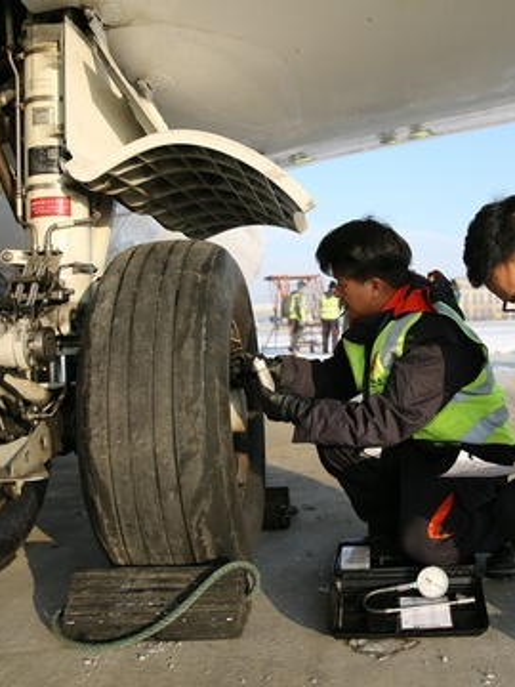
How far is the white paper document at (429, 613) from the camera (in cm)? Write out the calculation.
Endpoints: (399, 614), (451, 614)
Actual span ≈ 13.6 cm
Span in pixels = 451 - 399 = 52 px
Focal length ≈ 710 px
Distance = focal length · actual span / span in pixels = 710 · 13.6 / 52 = 185.7 cm
